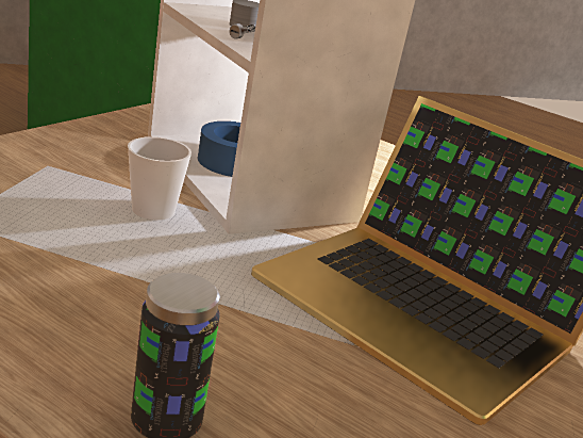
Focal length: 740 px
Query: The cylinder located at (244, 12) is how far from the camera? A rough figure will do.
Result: 41 inches
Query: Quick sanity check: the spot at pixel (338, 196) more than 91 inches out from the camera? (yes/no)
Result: No
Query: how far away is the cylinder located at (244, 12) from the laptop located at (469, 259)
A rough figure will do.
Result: 18 inches
